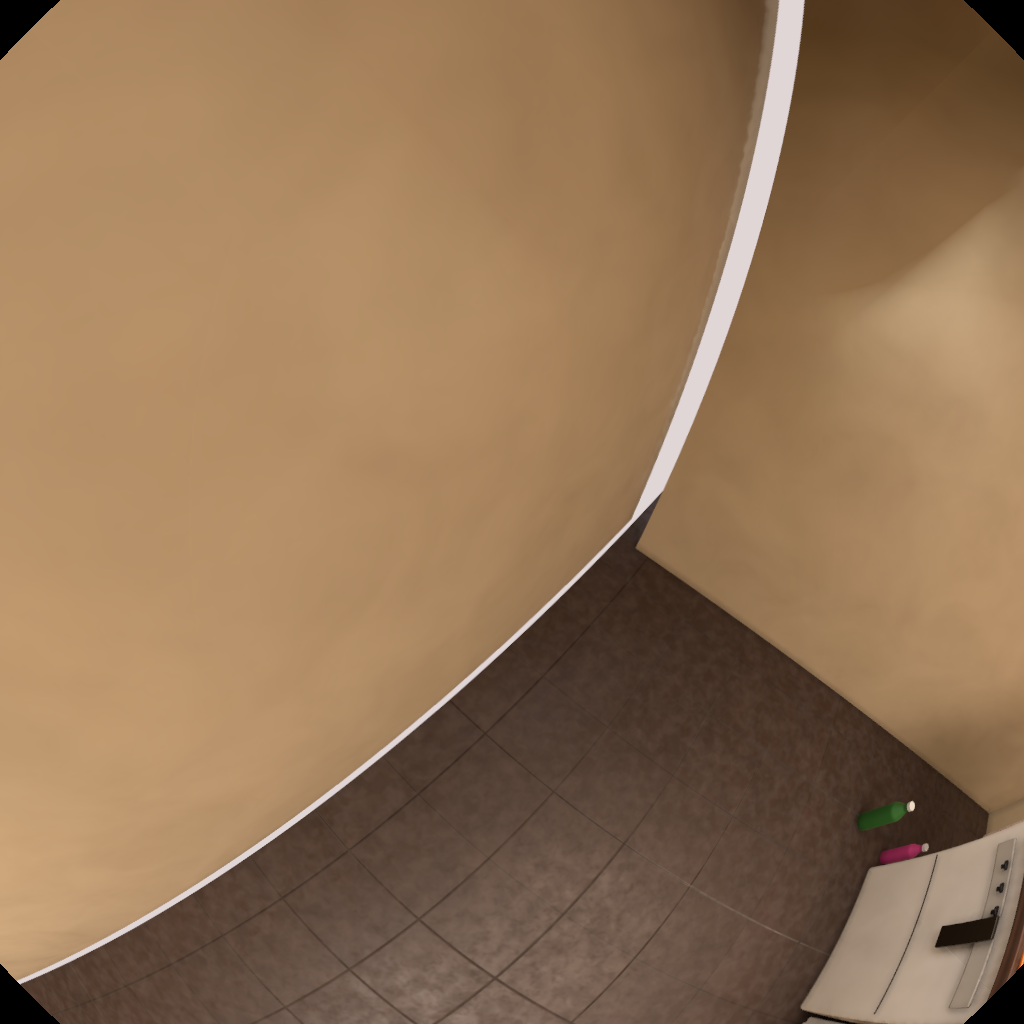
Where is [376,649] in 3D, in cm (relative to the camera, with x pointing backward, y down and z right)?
(-81.4, 29.4, -29.0)

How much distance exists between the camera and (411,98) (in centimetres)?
25.0

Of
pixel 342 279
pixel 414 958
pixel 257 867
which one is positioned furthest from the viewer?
pixel 257 867

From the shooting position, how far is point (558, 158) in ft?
1.403

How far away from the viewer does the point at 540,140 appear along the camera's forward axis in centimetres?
38.7

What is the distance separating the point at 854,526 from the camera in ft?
3.755

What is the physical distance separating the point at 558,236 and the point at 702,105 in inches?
24.43

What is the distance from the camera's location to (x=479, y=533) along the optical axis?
88.7 centimetres

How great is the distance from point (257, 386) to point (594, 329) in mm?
652

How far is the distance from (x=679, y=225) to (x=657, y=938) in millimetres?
2108

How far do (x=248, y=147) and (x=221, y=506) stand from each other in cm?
36.1

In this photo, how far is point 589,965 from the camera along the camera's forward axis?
705mm

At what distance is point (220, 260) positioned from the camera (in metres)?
0.240

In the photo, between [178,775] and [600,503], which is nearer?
[178,775]

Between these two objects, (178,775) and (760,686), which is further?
(760,686)

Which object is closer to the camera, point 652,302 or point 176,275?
point 176,275

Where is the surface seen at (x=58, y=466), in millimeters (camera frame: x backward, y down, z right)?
(-198, -40, -395)

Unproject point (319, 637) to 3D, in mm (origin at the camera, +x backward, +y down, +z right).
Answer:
(-638, 218, -334)

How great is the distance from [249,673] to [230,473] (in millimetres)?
366

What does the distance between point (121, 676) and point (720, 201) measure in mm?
1688

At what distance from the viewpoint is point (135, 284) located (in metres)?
0.191

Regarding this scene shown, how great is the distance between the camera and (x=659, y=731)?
134.1 cm

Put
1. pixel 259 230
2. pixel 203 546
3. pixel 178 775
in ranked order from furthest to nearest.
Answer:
pixel 178 775 → pixel 203 546 → pixel 259 230
